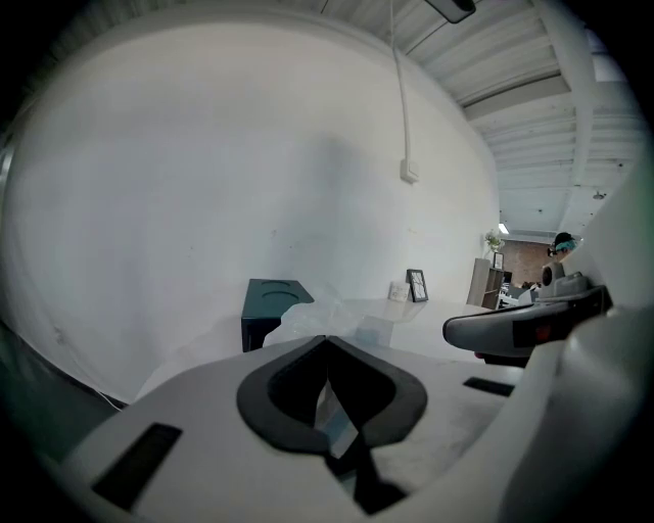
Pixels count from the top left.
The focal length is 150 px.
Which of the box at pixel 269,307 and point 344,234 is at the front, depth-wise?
box at pixel 269,307
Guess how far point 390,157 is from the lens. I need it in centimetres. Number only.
55.8
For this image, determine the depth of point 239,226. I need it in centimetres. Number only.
39.7
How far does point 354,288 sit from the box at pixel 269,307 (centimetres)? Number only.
36.5
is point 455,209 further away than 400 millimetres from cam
Yes
